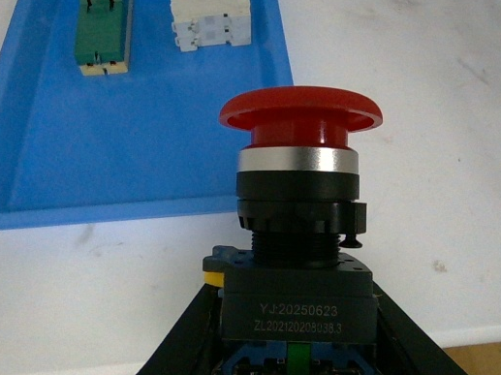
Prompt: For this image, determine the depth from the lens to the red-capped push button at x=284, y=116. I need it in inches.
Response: Roughly 3.1 in

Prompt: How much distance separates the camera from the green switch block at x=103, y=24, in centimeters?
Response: Roughly 36.4 cm

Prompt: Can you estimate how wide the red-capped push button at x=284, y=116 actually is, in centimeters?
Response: Roughly 1.2 cm

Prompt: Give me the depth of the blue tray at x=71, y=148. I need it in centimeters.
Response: Roughly 33.5 cm

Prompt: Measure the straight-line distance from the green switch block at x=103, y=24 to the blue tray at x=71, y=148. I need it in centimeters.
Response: Roughly 12.6 cm

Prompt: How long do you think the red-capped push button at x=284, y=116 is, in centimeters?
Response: Roughly 3.4 cm

